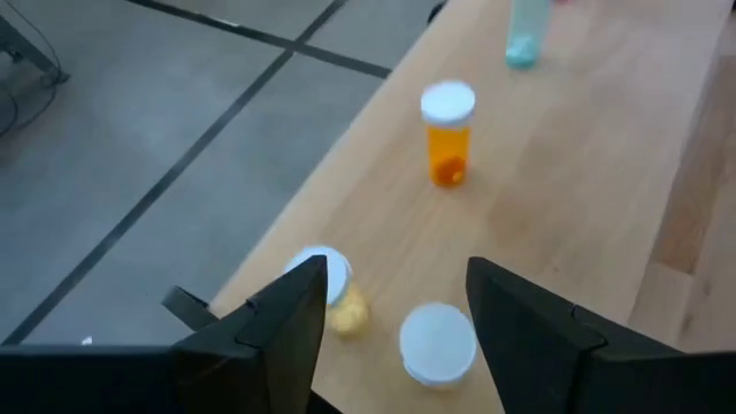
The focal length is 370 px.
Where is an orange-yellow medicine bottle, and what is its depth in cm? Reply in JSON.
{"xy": [449, 97], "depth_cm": 18.3}
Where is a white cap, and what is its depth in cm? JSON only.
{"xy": [438, 345], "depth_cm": 12.6}
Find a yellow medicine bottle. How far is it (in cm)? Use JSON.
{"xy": [343, 294], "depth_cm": 14.6}
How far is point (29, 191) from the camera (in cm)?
176.7
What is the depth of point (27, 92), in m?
2.19
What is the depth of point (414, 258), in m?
0.21
